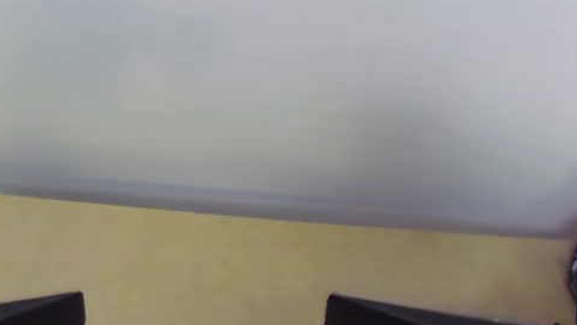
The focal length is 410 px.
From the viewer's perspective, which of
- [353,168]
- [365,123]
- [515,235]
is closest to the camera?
[365,123]

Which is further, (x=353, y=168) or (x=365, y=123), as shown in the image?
(x=353, y=168)

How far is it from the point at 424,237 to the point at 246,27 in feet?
1.152

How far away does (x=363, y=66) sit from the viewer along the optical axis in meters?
0.386

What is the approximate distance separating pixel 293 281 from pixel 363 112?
197 mm

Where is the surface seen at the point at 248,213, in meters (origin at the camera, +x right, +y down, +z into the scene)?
(-0.056, 0.071, 0.564)

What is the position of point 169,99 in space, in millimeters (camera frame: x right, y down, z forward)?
(-116, -64, 391)

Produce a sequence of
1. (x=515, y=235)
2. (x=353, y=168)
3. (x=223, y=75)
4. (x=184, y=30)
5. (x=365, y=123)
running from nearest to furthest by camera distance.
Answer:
(x=184, y=30) → (x=223, y=75) → (x=365, y=123) → (x=353, y=168) → (x=515, y=235)

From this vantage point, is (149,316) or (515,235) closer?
(149,316)

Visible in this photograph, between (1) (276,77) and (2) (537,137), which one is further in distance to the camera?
(2) (537,137)

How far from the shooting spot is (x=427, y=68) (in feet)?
1.290

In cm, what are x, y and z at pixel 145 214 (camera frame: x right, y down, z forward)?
(-15.9, 5.8, 43.6)

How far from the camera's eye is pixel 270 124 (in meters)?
0.436

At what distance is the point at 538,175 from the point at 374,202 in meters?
0.279

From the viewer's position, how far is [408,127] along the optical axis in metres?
0.459

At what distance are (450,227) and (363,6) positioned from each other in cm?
44.4

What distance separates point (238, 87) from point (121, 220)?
0.195m

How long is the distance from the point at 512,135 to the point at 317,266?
308mm

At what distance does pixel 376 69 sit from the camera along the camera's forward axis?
0.390 metres

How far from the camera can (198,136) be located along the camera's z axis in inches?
17.22

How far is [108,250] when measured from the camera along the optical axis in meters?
0.398

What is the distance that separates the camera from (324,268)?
45.5cm

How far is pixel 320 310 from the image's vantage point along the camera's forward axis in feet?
1.390
